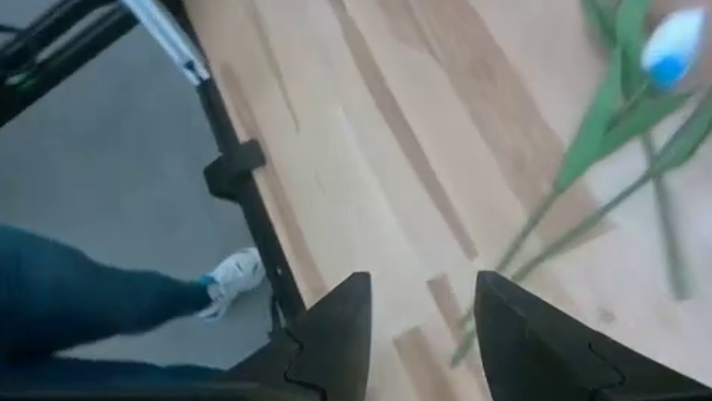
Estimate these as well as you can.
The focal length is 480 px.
From the surface at [282, 114], how far is the surface at [94, 132], in mm? Leave out the unit.
1507
closest to cam between the surface at [184, 133] and the surface at [215, 166]?
surface at [215, 166]
I'd like to know which is nearer the camera: the surface at [253, 82] or the surface at [94, 132].
surface at [253, 82]
How far from the camera would you say the surface at [699, 337] is, in mm? Leave out the unit.
281
What's the z-distance of the surface at [246, 50] from the camera, in mm? Leave out the unit.
450
